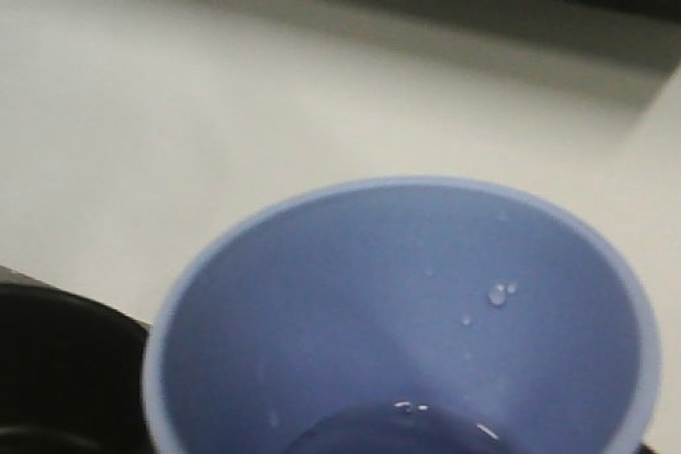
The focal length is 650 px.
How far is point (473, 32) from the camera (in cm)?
38.2
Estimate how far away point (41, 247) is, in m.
0.555
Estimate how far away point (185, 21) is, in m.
0.438
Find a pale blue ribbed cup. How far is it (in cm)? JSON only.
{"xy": [341, 299], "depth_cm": 15.0}
